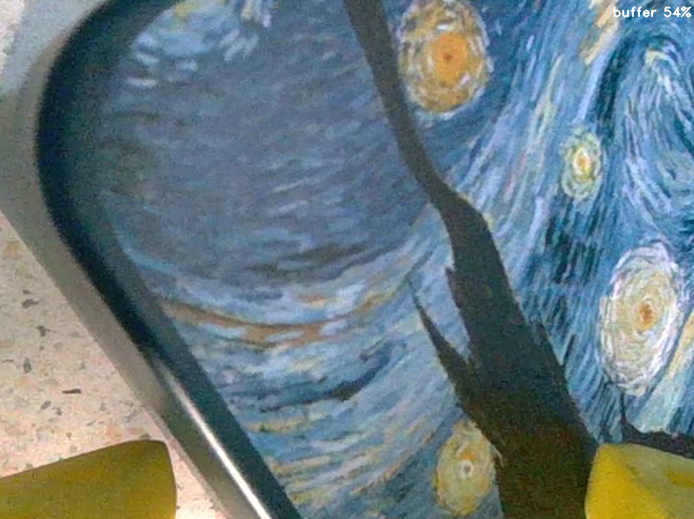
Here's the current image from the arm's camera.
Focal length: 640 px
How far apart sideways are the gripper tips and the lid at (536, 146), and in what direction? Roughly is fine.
right 0.02 m
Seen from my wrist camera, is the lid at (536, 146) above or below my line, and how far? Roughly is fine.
up 0.05 m
